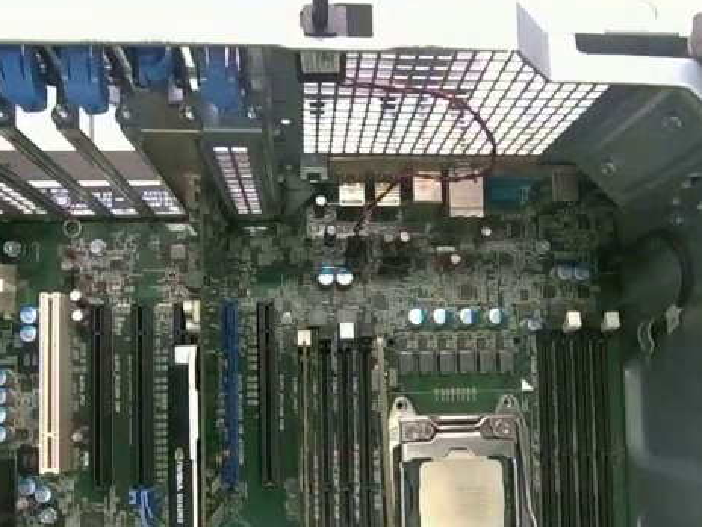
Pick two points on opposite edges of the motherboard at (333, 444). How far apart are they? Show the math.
True size ≈ 30.5 cm
Endpoints: (16, 467), (621, 424)
Apparent size = sqrt((621 - 16)^2 + (467 - 424)^2) = 607 px
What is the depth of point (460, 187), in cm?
28.5
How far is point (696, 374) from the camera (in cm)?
26.5
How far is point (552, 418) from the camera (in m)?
0.312
